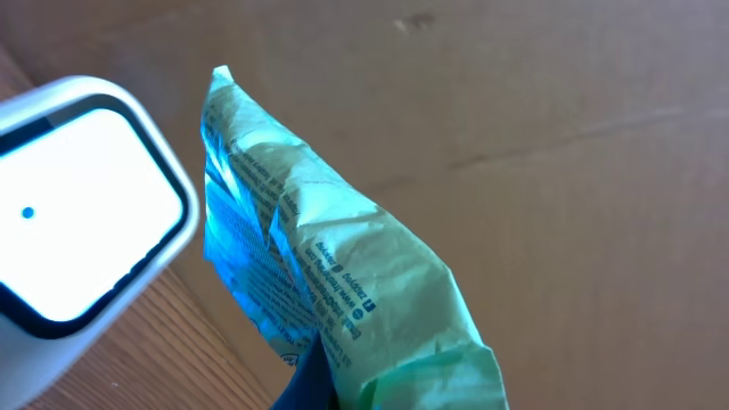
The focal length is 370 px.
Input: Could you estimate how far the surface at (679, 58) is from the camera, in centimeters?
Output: The depth is 22.2 cm.
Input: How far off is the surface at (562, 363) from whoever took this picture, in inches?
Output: Around 14.6 in.
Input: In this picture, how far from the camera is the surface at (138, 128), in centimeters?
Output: Close to 16.8 cm.
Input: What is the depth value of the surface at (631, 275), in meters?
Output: Its depth is about 0.308 m.
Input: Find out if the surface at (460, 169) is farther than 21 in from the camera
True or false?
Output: False.
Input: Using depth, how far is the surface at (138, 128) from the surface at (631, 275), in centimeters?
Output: About 37.0 cm.
